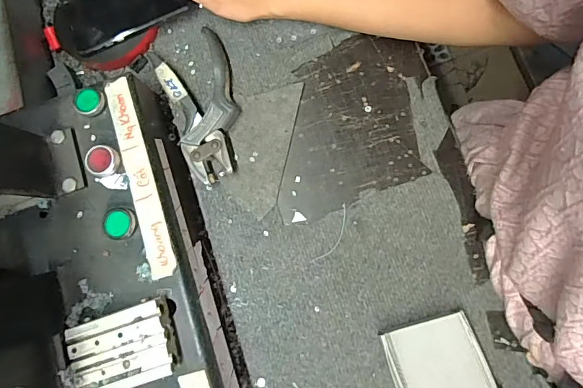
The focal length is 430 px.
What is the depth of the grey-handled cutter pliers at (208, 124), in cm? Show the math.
Edge pixels: (158, 54), (208, 188)
True size across the line of sight ≈ 16.0 cm
Size in pixels = sqrt((208 - 158)^2 + (188 - 54)^2) = 143 px
Depth = focal length * true size / size in pixels = 430 * 16.0 / 143 = 48.1 cm
